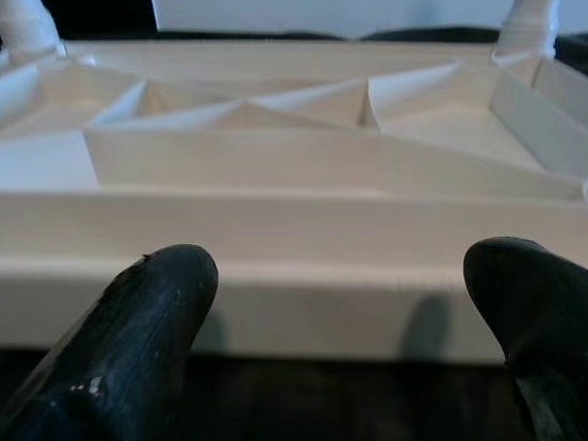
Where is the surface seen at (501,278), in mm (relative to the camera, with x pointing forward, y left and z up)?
(86, -42, -12)

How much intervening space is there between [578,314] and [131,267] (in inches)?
3.05

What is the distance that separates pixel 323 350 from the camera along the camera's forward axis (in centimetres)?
14.6

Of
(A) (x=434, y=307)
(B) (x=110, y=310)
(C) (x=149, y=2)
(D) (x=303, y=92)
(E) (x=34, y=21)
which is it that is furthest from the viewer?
(C) (x=149, y=2)

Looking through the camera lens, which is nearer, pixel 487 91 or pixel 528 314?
pixel 528 314

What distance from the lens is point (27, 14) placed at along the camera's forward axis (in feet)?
1.11

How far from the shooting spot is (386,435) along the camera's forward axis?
0.13 meters

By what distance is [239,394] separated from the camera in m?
0.14

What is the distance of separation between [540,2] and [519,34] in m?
0.03

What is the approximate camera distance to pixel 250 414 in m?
0.14

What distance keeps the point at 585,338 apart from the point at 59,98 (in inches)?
13.59

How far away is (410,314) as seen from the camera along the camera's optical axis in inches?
5.29

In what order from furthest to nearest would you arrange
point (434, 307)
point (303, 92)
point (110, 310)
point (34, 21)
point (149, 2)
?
1. point (149, 2)
2. point (34, 21)
3. point (303, 92)
4. point (434, 307)
5. point (110, 310)

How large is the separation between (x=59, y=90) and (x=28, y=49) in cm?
6.4

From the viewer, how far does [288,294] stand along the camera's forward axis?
0.431 feet

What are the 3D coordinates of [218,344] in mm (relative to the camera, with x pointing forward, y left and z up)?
(146, 25, -41)

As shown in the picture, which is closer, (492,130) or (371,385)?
(371,385)

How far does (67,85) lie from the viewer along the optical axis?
31.3cm

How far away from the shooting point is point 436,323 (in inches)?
5.33

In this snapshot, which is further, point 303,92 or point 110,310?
point 303,92

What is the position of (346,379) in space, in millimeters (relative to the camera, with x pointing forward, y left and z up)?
(143, -18, -53)

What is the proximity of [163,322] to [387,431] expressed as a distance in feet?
0.30

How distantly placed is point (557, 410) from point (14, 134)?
0.991ft
